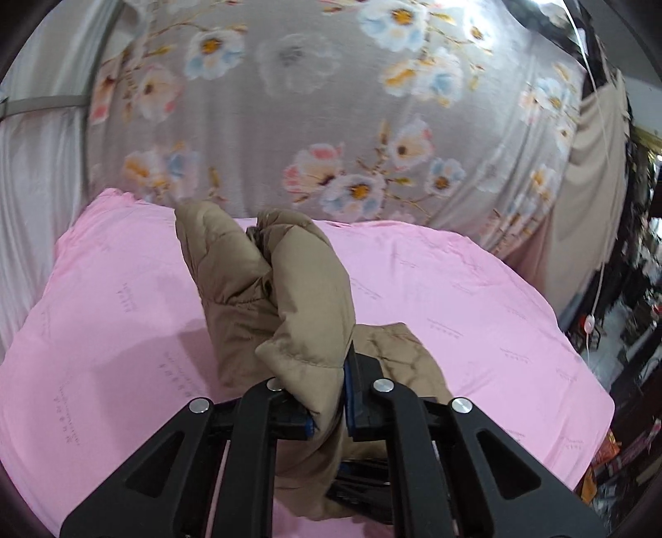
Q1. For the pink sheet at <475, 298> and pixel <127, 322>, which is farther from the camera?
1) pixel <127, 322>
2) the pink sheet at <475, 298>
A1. 2

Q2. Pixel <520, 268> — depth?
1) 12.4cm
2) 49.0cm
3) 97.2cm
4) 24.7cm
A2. 3

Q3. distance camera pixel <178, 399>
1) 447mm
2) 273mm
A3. 2

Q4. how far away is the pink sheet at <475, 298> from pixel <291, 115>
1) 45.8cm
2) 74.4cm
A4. 2

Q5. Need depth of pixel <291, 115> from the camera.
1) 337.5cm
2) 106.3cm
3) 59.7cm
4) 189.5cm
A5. 3

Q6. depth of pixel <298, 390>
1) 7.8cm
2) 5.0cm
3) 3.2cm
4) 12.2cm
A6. 1

